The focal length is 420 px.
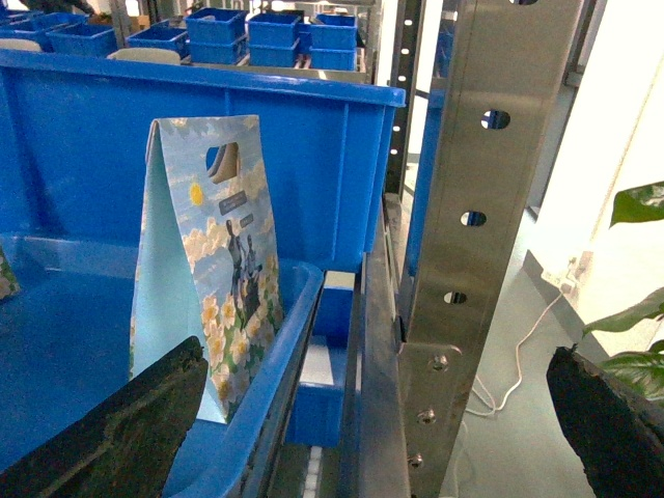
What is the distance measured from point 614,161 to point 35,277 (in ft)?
5.61

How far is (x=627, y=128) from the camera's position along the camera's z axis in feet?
4.67

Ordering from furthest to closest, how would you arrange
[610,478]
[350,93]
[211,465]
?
[350,93], [211,465], [610,478]

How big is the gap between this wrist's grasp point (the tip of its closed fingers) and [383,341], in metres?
0.17

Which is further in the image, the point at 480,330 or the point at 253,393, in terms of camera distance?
the point at 480,330

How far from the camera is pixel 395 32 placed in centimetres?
78.7

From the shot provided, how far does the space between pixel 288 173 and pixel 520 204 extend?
212 millimetres

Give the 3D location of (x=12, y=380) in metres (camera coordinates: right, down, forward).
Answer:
(-0.215, 0.080, 0.271)

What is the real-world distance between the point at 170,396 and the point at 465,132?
16.6 centimetres

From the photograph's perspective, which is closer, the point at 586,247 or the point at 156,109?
the point at 156,109

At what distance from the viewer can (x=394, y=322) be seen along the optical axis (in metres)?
0.29

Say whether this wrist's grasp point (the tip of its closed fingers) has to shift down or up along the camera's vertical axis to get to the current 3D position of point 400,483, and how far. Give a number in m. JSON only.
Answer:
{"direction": "down", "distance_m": 0.071}

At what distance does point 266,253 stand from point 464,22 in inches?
7.22

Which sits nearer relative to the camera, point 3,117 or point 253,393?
point 253,393

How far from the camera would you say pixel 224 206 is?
0.748 feet

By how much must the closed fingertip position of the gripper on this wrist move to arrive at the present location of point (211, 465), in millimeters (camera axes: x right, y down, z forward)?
(-61, 61, 66)

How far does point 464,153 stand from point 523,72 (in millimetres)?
41

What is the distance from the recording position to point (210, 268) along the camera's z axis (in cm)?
20.6

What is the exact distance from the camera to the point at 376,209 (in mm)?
398

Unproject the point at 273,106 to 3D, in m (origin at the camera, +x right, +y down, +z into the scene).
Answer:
(-0.056, -0.126, 0.342)

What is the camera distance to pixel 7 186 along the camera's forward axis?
1.264 ft

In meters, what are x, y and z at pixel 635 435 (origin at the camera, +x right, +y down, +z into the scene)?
(0.052, 0.031, 0.073)

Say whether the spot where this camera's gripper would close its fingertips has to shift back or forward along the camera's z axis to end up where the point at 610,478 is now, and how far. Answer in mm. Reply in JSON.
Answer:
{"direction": "back", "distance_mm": 22}

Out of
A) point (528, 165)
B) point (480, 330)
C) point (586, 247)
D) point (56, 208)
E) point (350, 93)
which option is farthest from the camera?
point (586, 247)

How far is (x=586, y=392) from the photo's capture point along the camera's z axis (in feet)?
0.28

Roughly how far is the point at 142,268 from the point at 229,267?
0.05 meters

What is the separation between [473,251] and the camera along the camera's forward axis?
218 mm
